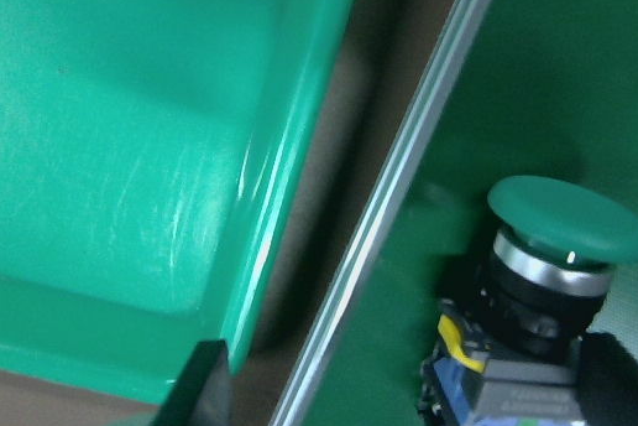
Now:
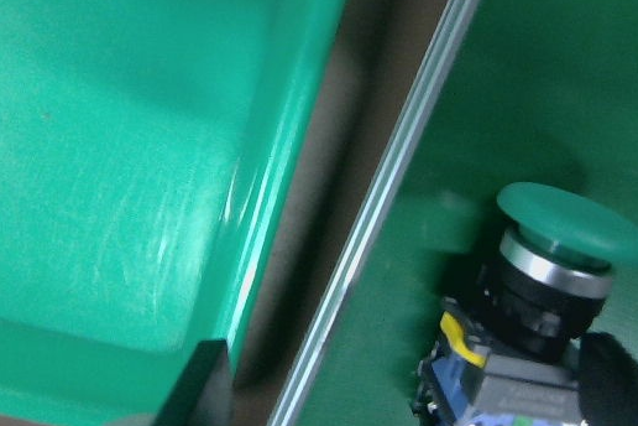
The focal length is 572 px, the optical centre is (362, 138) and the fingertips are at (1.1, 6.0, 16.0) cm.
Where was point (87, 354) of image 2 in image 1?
[102, 314]
